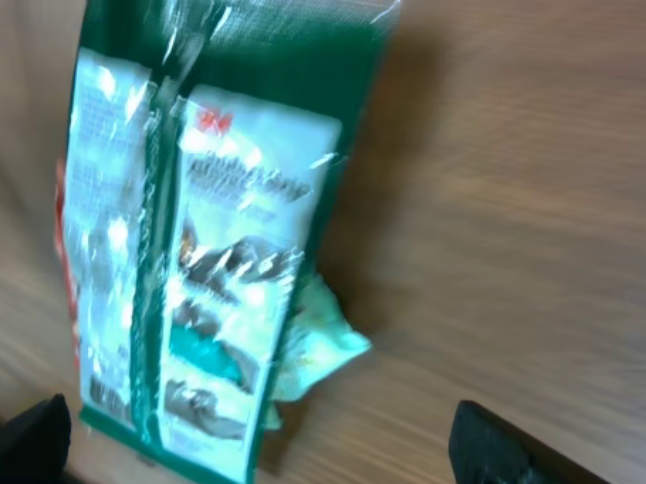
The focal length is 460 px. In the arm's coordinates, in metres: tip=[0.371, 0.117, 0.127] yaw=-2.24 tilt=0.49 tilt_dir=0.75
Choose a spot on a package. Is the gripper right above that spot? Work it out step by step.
Package: at (222, 84)
Spot straight below the gripper: (400, 240)
Error right in the picture ≈ -0.065 m
Error up in the picture ≈ 0.065 m
Picture right, in the arm's axes = (cos(yaw), sin(yaw)) = (cos(-2.24), sin(-2.24)) = (-0.620, -0.784)
Picture up, in the arm's axes = (-sin(yaw), cos(yaw)) = (0.784, -0.620)
Move = error right · picture right + error up · picture up = -0.065 · (-0.620, -0.784) + 0.065 · (0.784, -0.620) = (0.091, 0.011) m
Target = tip + move = (0.371, 0.117) + (0.091, 0.011) = (0.462, 0.128) m
Length of the move = √(0.091² + 0.011²) = 0.092 m
Lined up (within 0.02 m)? 0.092 ≥ 0.02, so no
